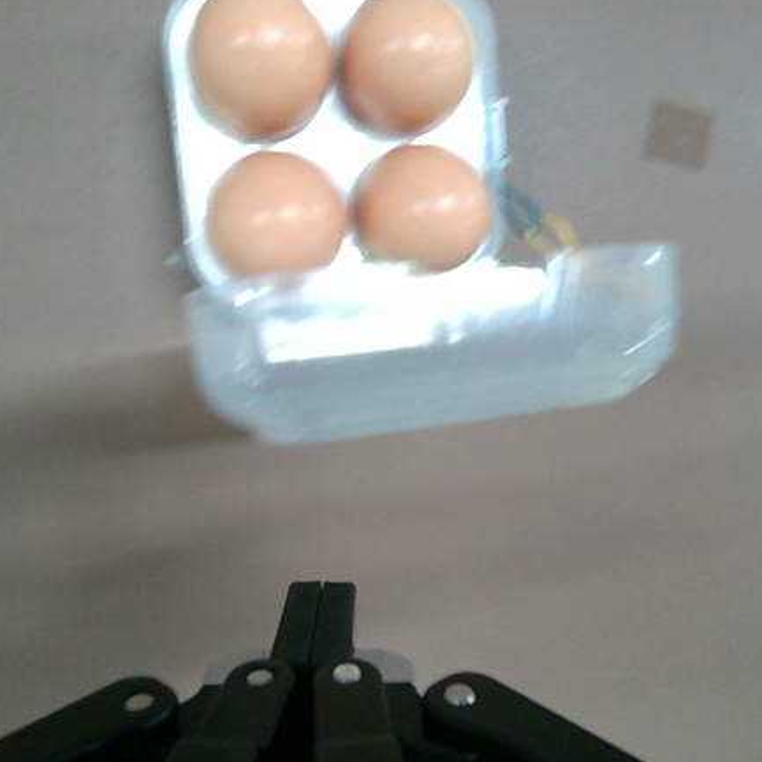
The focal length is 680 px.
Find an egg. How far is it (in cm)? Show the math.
Pixel: (263, 55)
Edge pixels: (200, 105), (313, 18)
Size in pixels = sqrt((313 - 200)^2 + (105 - 18)^2) = 143 px
True size ≈ 4.0 cm
Distance from the camera = focal length * true size / size in pixels = 680 * 4.0 / 143 = 19.0 cm
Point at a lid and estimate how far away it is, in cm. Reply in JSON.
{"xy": [430, 349], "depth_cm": 19.7}
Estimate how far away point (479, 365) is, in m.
0.20
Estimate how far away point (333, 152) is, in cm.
21.3
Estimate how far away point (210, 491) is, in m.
0.25
